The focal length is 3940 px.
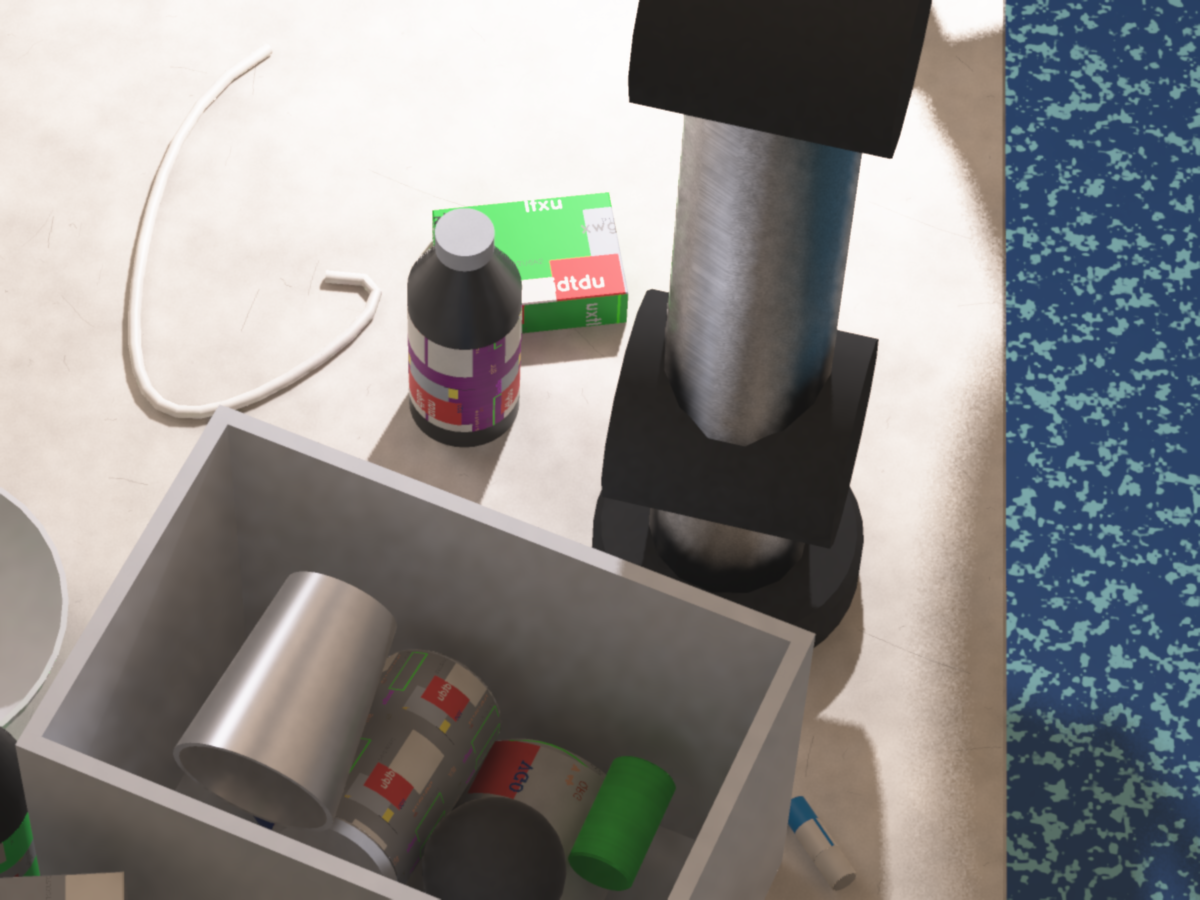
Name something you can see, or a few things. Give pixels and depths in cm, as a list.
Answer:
- bottle (464,334): 200.8 cm
- battery (820,844): 195.3 cm

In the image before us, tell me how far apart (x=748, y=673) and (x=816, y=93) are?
296 millimetres

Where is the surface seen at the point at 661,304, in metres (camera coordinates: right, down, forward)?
(0.030, -0.071, 1.926)

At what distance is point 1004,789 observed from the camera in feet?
6.53

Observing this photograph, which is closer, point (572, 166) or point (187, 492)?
point (187, 492)

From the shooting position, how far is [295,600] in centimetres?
179.0

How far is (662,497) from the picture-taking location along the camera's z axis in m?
1.93

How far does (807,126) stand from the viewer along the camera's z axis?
1681 millimetres

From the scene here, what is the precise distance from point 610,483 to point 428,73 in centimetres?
39.8

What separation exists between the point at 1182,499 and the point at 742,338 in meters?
1.24

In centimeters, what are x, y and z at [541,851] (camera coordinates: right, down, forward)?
(-2.7, 18.3, 179.4)

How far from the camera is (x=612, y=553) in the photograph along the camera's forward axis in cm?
201.9

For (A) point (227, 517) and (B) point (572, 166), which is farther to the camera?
(B) point (572, 166)

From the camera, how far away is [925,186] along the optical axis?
2.20 m

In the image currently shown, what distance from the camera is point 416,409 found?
208.8cm

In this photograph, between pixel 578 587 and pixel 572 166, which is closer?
pixel 578 587

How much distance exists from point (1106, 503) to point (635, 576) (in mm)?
1262

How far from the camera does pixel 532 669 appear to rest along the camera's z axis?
189.7cm
